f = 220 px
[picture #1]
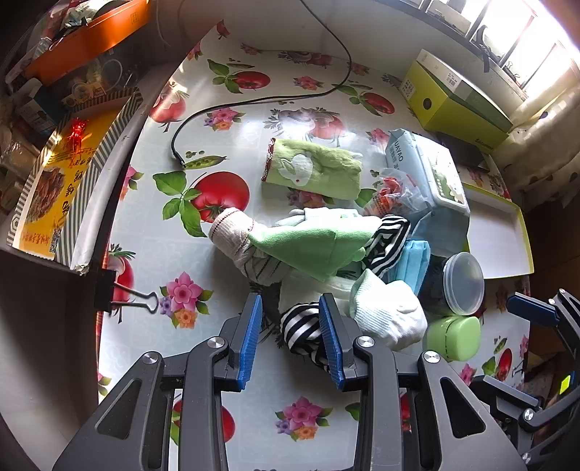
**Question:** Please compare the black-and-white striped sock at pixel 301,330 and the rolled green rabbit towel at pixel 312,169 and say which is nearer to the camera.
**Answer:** the black-and-white striped sock

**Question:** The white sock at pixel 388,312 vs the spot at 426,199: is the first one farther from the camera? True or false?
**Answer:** false

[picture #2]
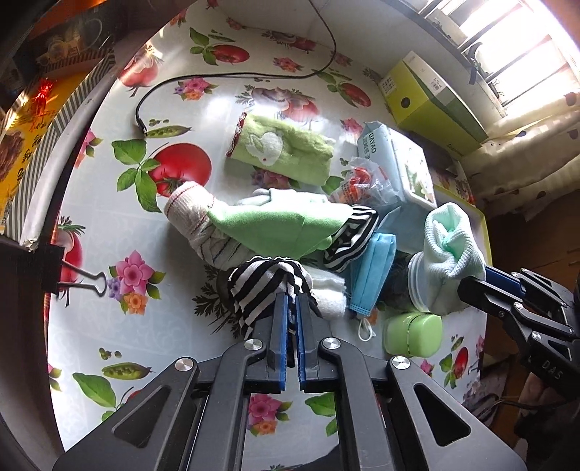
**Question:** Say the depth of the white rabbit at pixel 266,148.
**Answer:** 20.9 centimetres

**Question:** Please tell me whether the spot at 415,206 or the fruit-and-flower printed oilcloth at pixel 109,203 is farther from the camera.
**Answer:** the spot at 415,206

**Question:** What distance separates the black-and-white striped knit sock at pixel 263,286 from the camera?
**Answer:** 12.7 centimetres

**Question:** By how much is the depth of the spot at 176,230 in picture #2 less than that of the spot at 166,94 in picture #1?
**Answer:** 5.0 centimetres

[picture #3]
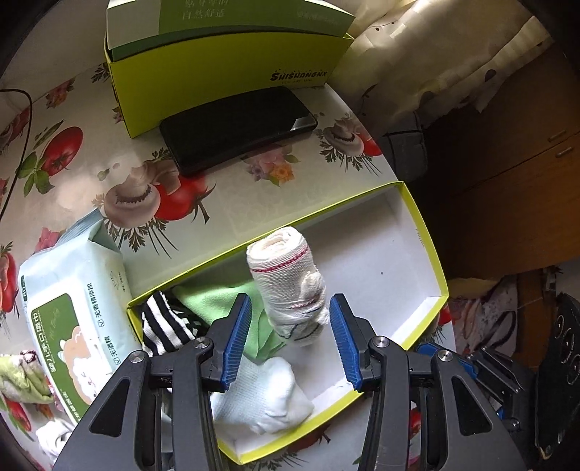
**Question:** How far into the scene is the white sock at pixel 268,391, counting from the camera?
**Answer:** 12.9 centimetres

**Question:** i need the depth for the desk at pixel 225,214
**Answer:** 18.5 centimetres

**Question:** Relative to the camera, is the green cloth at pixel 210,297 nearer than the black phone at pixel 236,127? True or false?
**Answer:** true

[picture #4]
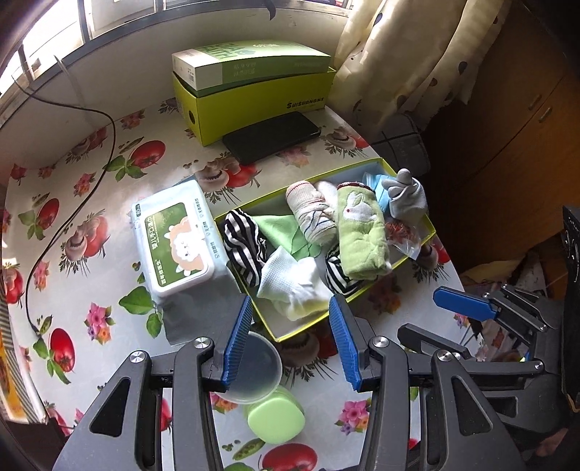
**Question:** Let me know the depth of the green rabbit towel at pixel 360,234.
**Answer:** 23.9 centimetres

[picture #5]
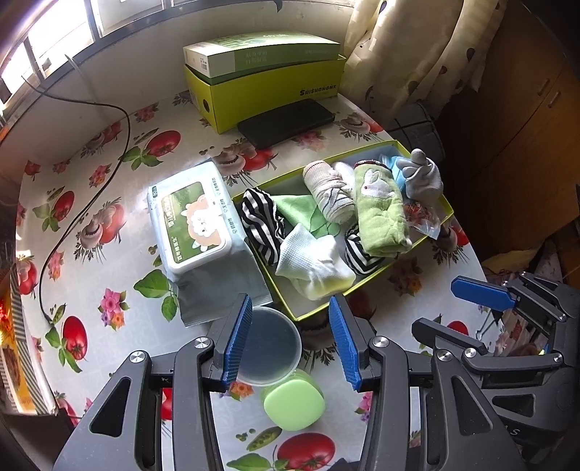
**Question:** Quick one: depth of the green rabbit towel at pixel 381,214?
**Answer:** 22.5 centimetres

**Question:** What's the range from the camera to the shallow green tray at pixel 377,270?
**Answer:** 24.4 centimetres

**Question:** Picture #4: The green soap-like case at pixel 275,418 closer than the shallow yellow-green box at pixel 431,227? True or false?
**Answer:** true

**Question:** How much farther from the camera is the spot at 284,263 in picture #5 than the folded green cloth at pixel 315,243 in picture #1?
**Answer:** 4.3 centimetres

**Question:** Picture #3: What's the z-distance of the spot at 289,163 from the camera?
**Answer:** 21.9 centimetres

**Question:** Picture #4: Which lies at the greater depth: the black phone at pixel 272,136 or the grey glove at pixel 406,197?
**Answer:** the black phone

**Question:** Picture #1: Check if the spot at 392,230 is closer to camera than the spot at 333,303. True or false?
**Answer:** false

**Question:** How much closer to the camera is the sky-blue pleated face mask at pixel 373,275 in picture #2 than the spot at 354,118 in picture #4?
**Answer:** 26.2 centimetres

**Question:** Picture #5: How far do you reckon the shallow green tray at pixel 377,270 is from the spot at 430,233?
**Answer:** 9.0 centimetres

